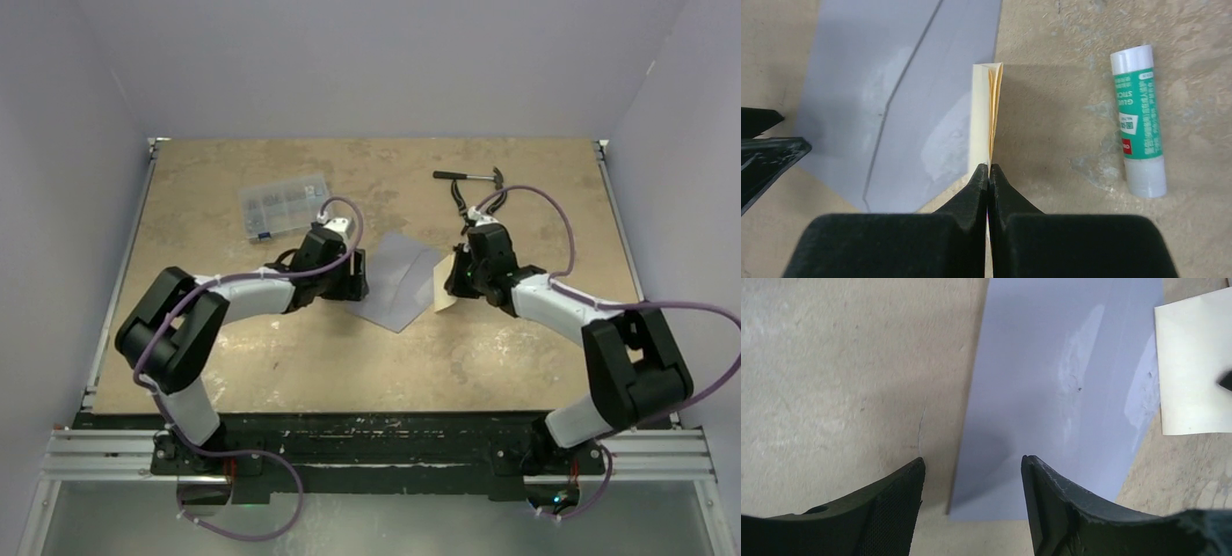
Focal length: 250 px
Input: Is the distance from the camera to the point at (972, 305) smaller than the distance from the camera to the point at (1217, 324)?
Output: Yes
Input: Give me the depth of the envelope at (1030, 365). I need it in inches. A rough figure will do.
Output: 7
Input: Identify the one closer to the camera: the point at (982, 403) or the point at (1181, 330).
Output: point at (982, 403)
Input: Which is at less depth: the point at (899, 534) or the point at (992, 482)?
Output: point at (899, 534)
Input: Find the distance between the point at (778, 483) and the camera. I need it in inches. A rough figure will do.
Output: 5
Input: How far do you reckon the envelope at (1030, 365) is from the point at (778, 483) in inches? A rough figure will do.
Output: 6
